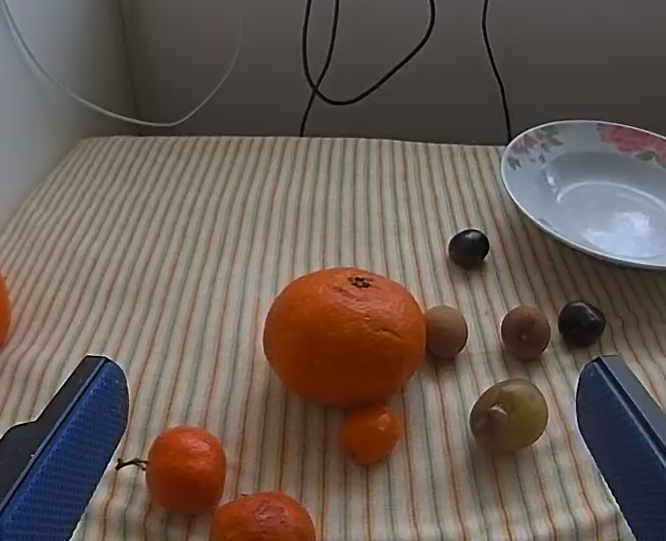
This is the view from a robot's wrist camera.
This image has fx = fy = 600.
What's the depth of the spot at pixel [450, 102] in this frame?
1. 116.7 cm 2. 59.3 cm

2. 59.3 cm

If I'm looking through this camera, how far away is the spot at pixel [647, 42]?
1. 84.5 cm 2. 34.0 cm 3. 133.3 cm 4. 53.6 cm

4. 53.6 cm

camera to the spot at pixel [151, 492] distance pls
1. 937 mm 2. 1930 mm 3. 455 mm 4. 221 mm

4. 221 mm

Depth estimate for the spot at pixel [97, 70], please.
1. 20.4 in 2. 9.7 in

1. 20.4 in

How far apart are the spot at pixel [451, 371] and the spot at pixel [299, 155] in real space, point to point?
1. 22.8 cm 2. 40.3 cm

1. 22.8 cm

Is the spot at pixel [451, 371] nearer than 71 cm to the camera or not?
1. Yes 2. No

1. Yes

